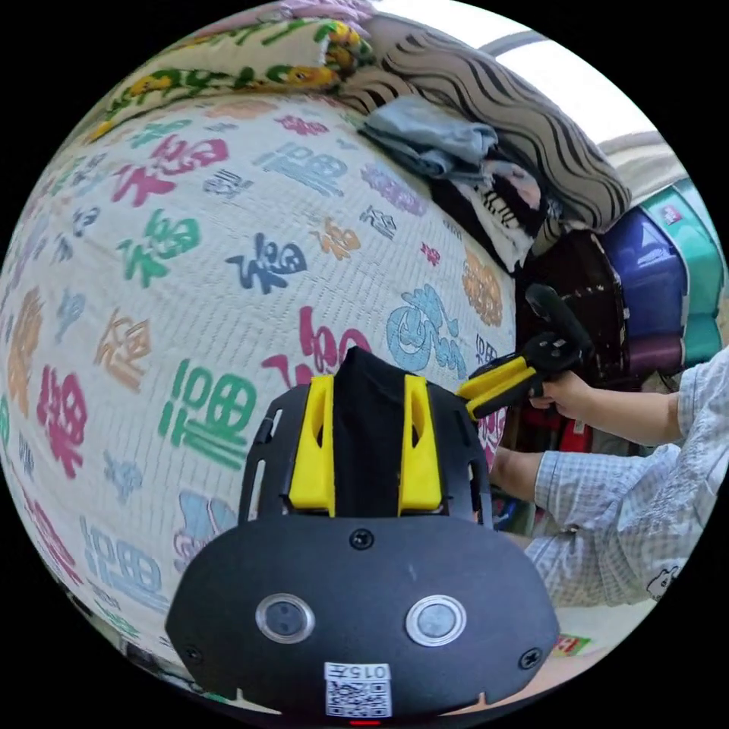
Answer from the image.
Q: The surface at (327, 288) — depth? (in inches) Say it as you would aloud.
A: nine inches
Q: Tell me the distance between the camera and the surface at (263, 203). (in inches) Say it as you would aloud.
A: eight inches
Q: quick q: the surface at (320, 251) under 4 inches from the cam? (Y/N)
A: N
